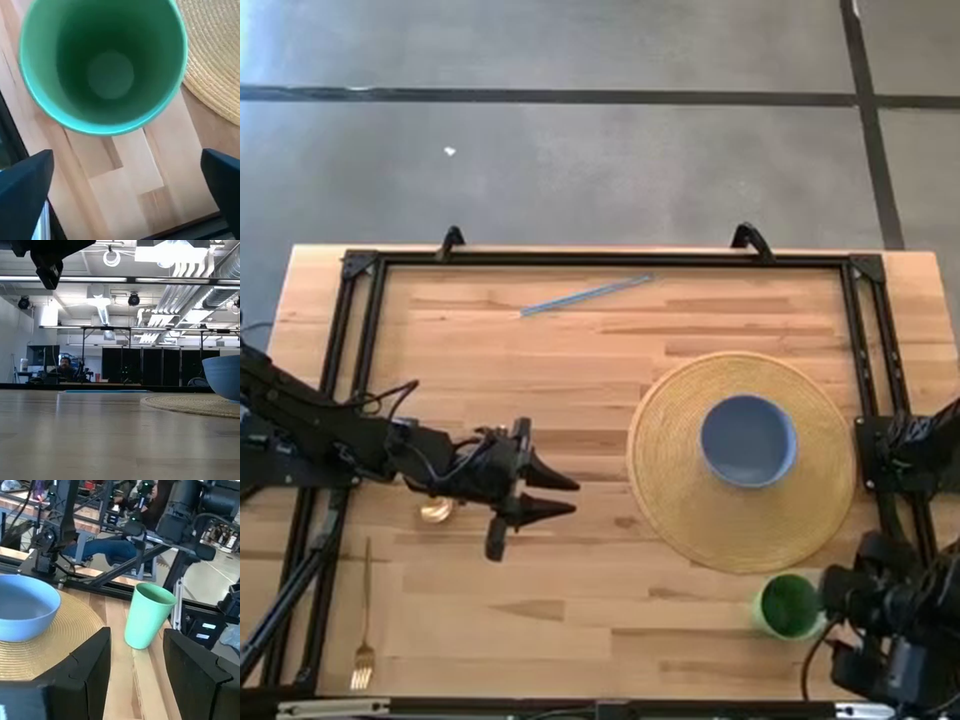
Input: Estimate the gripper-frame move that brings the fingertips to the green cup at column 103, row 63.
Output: Left 1.9 cm, up 3.1 cm, forward 14.3 cm
